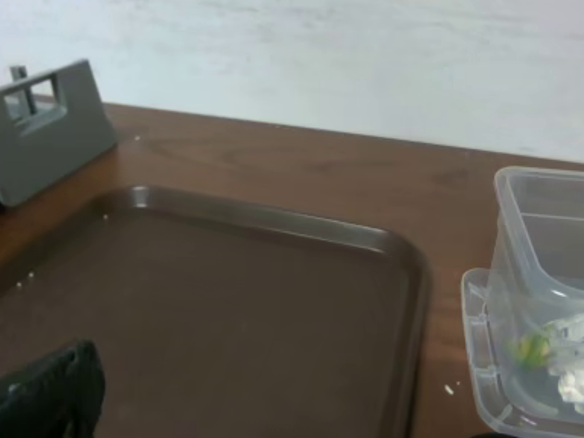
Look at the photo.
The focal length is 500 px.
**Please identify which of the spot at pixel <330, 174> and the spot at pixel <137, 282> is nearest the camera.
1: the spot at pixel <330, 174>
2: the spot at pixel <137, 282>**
2

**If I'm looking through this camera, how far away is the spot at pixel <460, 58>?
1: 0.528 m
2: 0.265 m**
1

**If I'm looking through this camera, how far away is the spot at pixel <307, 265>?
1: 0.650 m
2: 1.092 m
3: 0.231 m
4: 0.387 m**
4

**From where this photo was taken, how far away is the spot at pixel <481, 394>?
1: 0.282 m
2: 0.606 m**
1

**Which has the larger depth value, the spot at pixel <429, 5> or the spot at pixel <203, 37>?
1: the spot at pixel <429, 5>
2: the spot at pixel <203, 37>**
2

